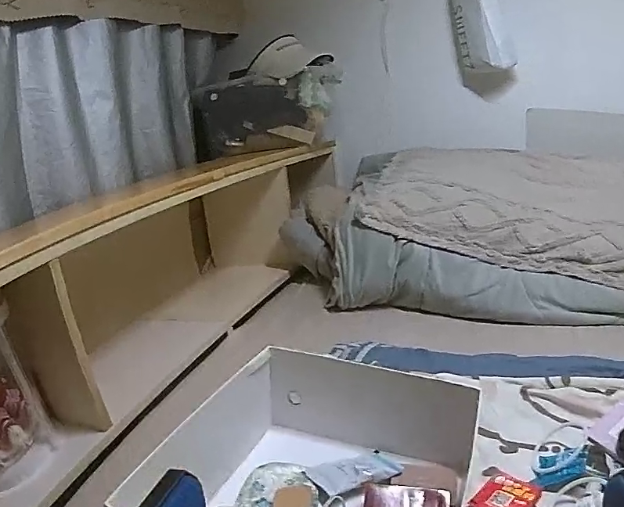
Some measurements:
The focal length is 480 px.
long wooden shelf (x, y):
x=37, y=247
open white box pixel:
x=380, y=427
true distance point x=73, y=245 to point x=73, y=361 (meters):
0.148
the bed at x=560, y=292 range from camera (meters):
0.852
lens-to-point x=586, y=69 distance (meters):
1.093
